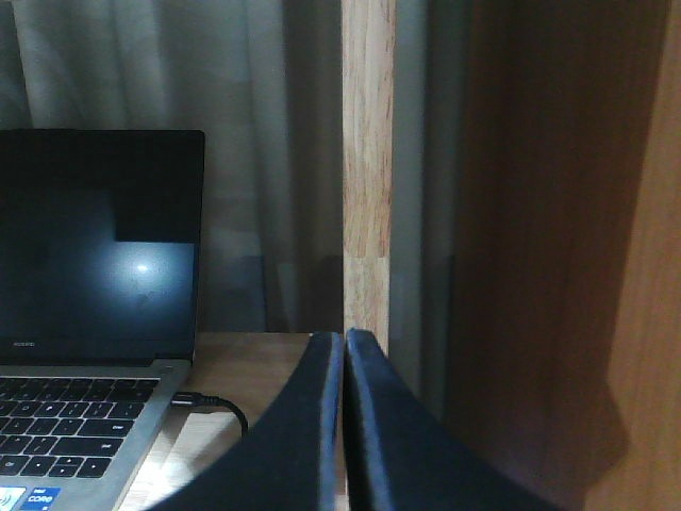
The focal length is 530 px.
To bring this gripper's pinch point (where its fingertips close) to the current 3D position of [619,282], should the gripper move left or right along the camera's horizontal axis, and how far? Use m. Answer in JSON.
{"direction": "right", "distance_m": 0.150}

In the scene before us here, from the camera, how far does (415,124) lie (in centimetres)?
55.7

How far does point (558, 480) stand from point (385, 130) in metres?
0.290

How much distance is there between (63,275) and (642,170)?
461mm

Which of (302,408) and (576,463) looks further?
(576,463)

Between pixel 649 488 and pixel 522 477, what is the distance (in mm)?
144

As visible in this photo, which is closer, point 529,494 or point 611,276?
point 529,494

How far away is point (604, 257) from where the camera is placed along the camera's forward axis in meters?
0.302

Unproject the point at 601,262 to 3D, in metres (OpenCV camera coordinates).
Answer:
(0.148, 0.015, 0.304)

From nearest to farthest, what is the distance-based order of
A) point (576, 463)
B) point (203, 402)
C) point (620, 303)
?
point (620, 303) → point (576, 463) → point (203, 402)

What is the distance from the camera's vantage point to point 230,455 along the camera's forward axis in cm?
7.2

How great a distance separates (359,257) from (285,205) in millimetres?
364

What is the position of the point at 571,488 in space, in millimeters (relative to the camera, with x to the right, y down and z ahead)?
(151, 165, 352)

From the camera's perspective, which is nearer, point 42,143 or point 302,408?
point 302,408

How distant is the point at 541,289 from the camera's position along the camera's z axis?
393mm

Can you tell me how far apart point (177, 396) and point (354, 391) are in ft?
1.222

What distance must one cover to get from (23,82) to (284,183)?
0.292 m

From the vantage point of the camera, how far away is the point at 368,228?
0.775 feet

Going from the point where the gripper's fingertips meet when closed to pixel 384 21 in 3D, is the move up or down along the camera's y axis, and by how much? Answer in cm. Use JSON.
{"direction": "up", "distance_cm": 11.7}

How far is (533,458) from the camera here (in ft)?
1.381

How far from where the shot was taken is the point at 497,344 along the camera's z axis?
52.7cm

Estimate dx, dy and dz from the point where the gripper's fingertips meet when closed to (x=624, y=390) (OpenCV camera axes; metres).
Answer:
(0.150, 0.052, 0.166)

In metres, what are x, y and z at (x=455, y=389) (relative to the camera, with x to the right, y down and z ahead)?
(0.134, 0.178, 0.622)

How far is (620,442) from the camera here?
293mm

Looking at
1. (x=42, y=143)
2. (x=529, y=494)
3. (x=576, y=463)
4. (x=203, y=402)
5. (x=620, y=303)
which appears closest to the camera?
(x=529, y=494)

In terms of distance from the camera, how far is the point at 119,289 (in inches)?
18.95

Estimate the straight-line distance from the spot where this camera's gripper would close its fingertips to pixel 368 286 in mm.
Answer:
127
